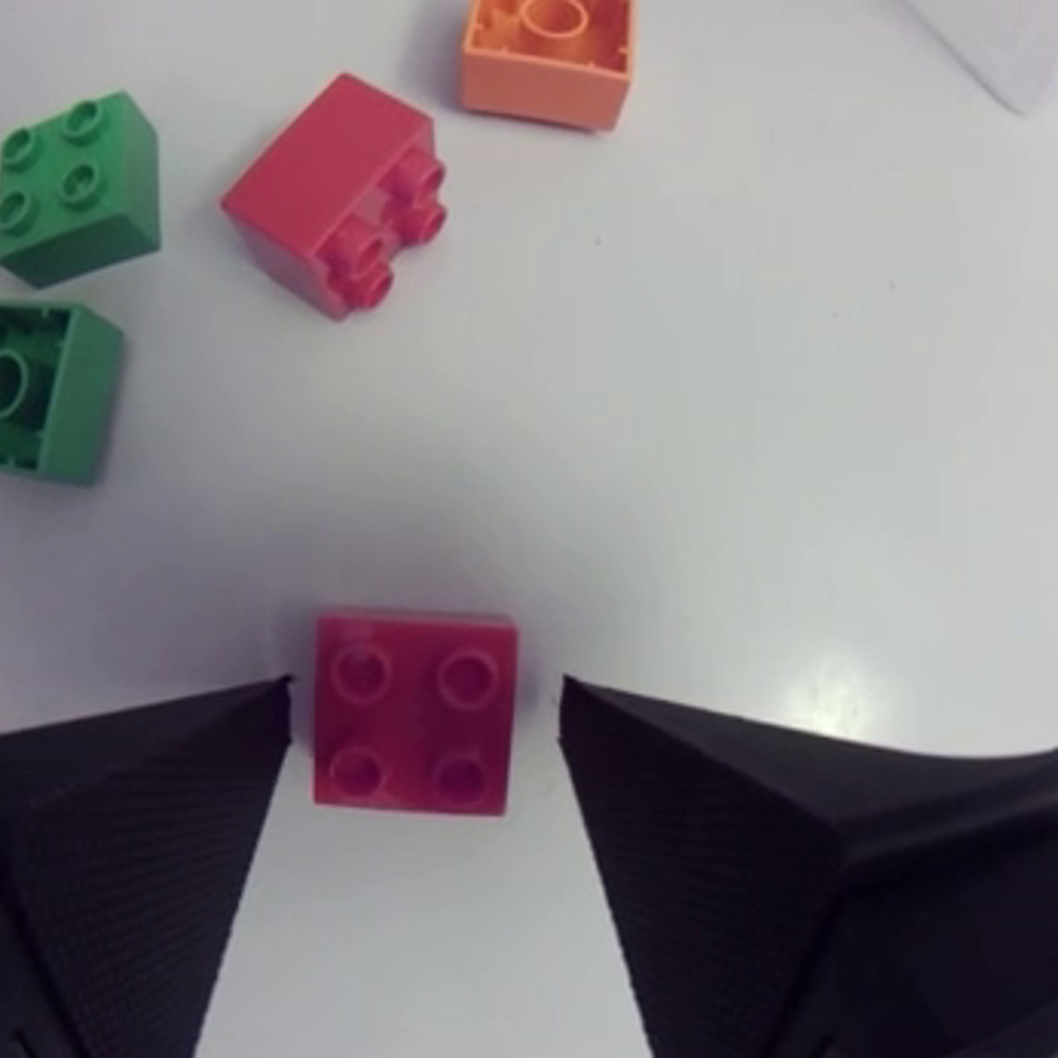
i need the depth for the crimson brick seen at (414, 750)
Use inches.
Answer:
4.2 in.
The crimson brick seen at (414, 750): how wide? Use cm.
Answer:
3.1 cm.
